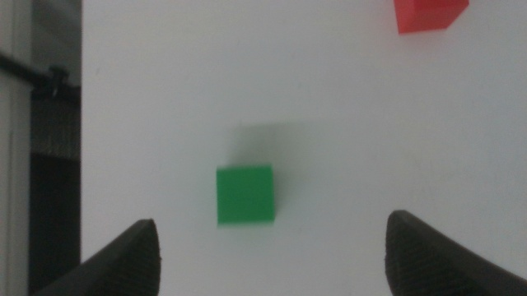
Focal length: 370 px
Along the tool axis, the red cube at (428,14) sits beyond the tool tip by 0.269 m.
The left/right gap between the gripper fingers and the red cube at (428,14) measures 0.150 m right.
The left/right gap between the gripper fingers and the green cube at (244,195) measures 0.020 m left.
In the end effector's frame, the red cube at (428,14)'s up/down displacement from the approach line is 0.064 m up.
